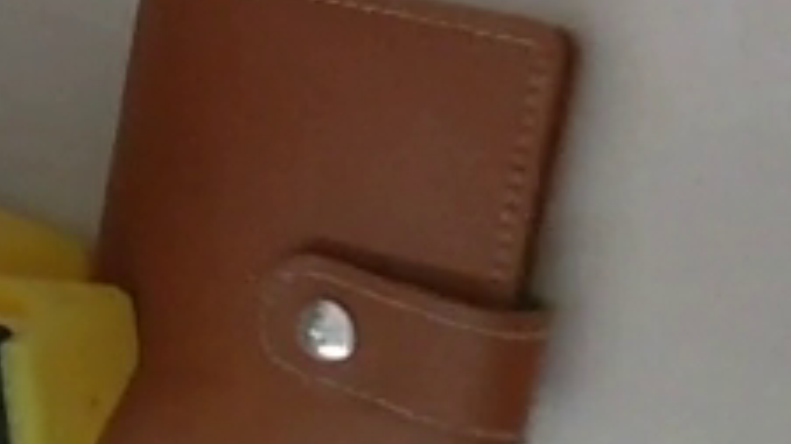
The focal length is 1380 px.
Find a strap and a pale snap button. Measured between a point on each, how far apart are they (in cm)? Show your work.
Strap: at (428, 358), depth ≈ 20.7 cm
Pale snap button: at (327, 330), depth ≈ 21.4 cm
Offset across the image ≈ 1.6 cm
Depth offset = 21.4 − 20.7 = 0.7 cm
Total distance = √(offset across the image² + depth offset²) = √(1.6² + 0.7²) = 1.7 cm
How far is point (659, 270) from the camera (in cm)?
21.3
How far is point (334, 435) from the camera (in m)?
0.219
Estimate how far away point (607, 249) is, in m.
0.216
